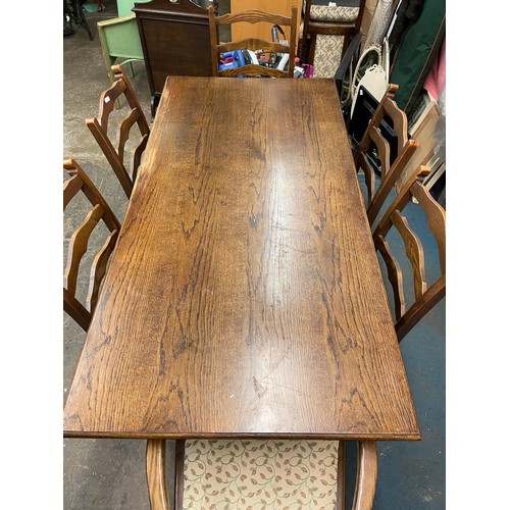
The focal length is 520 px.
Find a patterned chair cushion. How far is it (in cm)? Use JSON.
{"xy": [334, 13], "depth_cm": 337.5}
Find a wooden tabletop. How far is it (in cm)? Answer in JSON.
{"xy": [245, 282], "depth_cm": 177.8}
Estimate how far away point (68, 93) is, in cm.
409.3
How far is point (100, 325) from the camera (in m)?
1.697
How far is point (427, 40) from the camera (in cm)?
296.8
